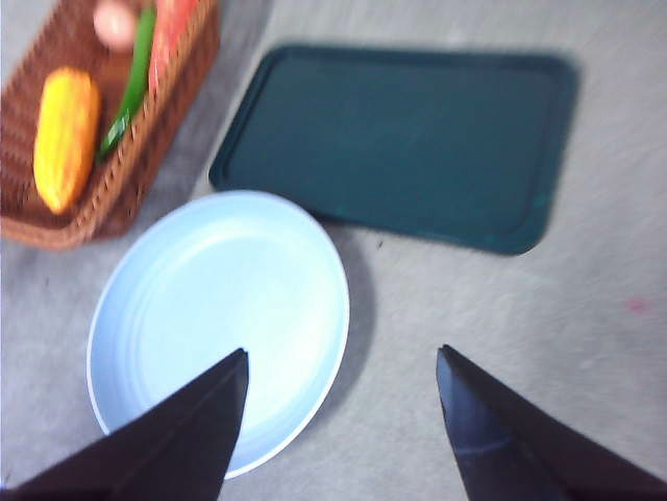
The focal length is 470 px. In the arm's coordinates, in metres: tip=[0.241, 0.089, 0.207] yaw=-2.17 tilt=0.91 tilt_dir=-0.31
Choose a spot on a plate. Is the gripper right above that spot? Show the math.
Plate: at (237, 270)
Where the gripper would land: (447, 439)
Offset right in the picture ≈ -0.145 m
Offset up in the picture ≈ 0.124 m
Picture right, in the arm's axes = (cos(yaw), sin(yaw)) = (cos(-2.17), sin(-2.17)) = (-0.564, -0.826)
Picture up, in the arm's axes = (-sin(yaw), cos(yaw)) = (0.826, -0.564)
Move = offset right * picture right + offset up * picture up = -0.145 * (-0.564, -0.826) + 0.124 * (0.826, -0.564) = (0.184, 0.050) m
Target = tip + move = (0.241, 0.089) + (0.184, 0.050) = (0.425, 0.139) m
Length of the move = sqrt(0.184^2 + 0.050^2) = 0.191 m
Lined up (within 0.02 m)? 0.191 >= 0.02, so no
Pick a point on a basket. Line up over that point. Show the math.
Basket: at (119, 183)
Where the gripper would land: (447, 439)
Offset right in the picture ≈ -0.215 m
Offset up in the picture ≈ 0.179 m
Picture right, in the arm's axes = (cos(yaw), sin(yaw)) = (cos(-2.17), sin(-2.17)) = (-0.564, -0.826)
Picture up, in the arm's axes = (-sin(yaw), cos(yaw)) = (0.826, -0.564)
Move = offset right * picture right + offset up * picture up = -0.215 * (-0.564, -0.826) + 0.179 * (0.826, -0.564) = (0.269, 0.077) m
Target = tip + move = (0.241, 0.089) + (0.269, 0.077) = (0.510, 0.166) m
Length of the move = sqrt(0.269^2 + 0.077^2) = 0.280 m
Already lined up (within 0.02 m)? 0.280 >= 0.02, so no
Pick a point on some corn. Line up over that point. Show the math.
Corn: at (70, 106)
Where the gripper would land: (447, 439)
Offset right in the picture ≈ -0.287 m
Offset up in the picture ≈ 0.271 m
Picture right, in the arm's axes = (cos(yaw), sin(yaw)) = (cos(-2.17), sin(-2.17)) = (-0.564, -0.826)
Picture up, in the arm's axes = (-sin(yaw), cos(yaw)) = (0.826, -0.564)
Move = offset right * picture right + offset up * picture up = -0.287 * (-0.564, -0.826) + 0.271 * (0.826, -0.564) = (0.386, 0.084) m
Target = tip + move = (0.241, 0.089) + (0.386, 0.084) = (0.627, 0.173) m
Length of the move = sqrt(0.386^2 + 0.084^2) = 0.395 m
Already lined up (within 0.02 m)? 0.395 >= 0.02, so no
